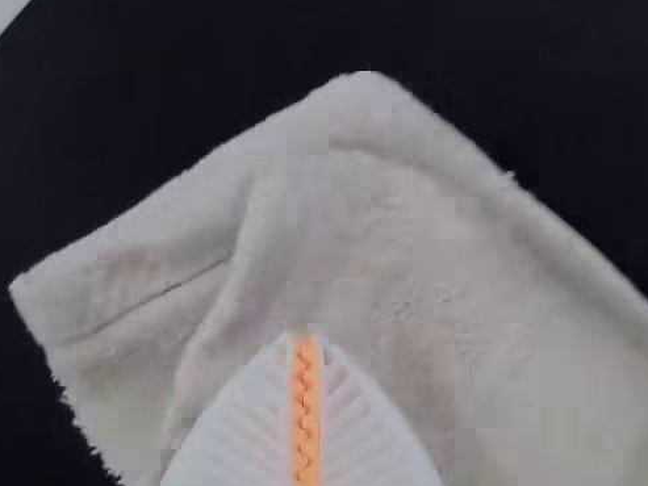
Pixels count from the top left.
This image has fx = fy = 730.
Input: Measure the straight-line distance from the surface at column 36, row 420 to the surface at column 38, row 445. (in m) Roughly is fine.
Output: 0.01m
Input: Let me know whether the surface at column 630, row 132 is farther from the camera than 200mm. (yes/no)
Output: no
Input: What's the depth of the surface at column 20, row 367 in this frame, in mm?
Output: 239mm
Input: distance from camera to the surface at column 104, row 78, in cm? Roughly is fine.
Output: 29cm
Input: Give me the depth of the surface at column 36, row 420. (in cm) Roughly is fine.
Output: 22cm
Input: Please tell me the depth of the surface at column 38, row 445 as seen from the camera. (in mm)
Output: 217mm
